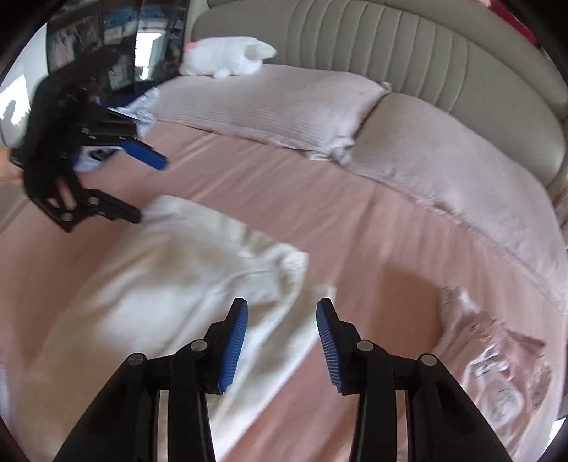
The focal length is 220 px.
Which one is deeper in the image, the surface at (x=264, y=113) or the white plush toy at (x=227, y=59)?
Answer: white plush toy at (x=227, y=59)
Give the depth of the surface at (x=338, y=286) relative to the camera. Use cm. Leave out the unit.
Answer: 18.6
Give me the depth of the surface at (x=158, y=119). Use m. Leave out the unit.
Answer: 0.408
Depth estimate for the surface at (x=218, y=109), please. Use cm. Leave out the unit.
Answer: 36.3
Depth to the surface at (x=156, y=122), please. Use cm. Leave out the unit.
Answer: 40.3
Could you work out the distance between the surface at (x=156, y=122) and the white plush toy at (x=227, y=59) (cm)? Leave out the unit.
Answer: 29.3
